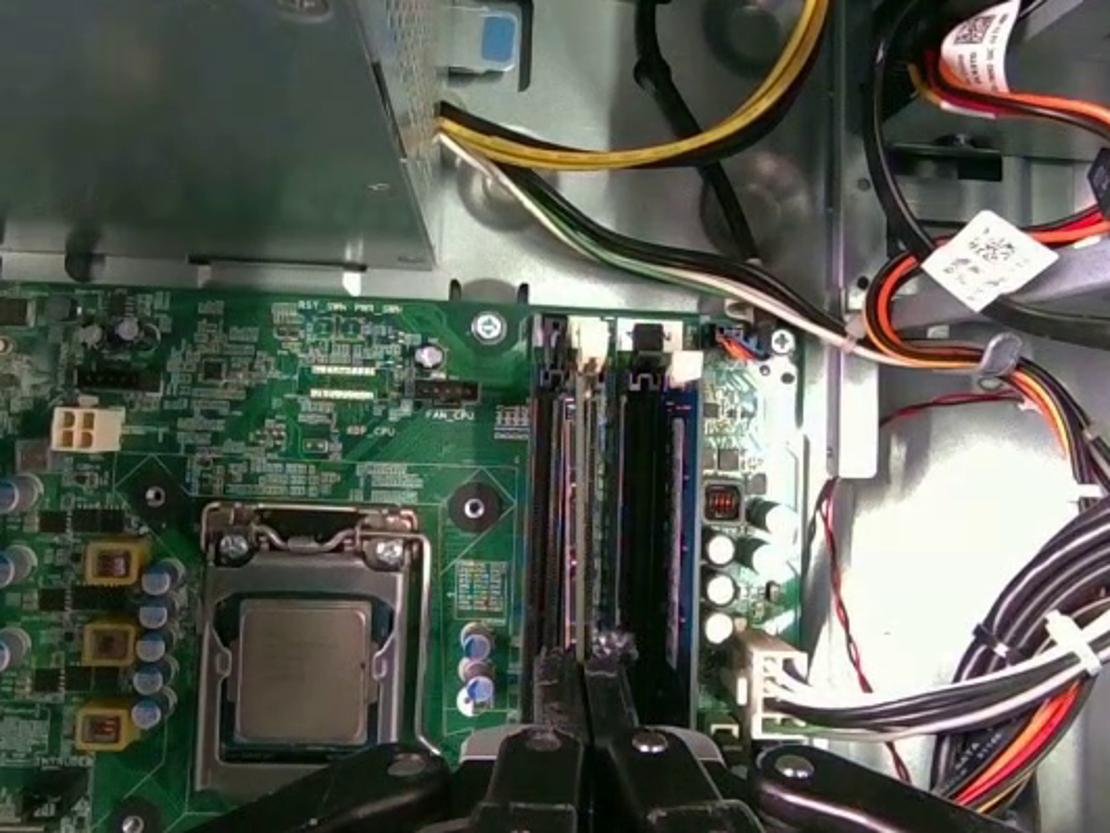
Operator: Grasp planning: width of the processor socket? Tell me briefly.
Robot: Roughly 3.1 cm.
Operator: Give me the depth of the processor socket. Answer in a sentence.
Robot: It's about 18.8 cm away.
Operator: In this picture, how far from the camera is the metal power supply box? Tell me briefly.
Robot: Somewhere near 8.8 cm.
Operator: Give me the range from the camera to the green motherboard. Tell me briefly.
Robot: Approximately 19.8 cm.
